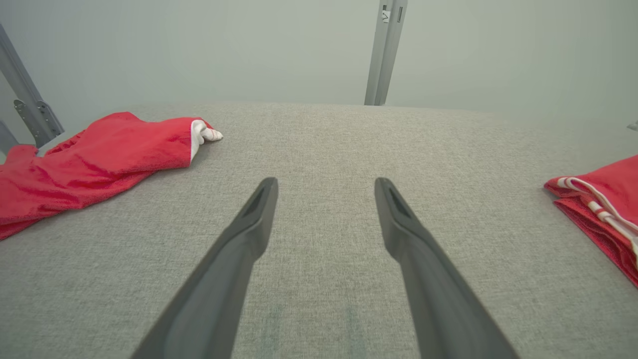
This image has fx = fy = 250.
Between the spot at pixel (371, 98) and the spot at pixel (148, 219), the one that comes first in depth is the spot at pixel (148, 219).
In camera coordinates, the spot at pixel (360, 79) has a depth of 0.67 m.
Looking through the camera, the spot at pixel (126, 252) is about 0.18 m away.
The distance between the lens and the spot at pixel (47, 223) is 0.19 m.
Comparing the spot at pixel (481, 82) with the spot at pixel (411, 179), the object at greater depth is the spot at pixel (481, 82).
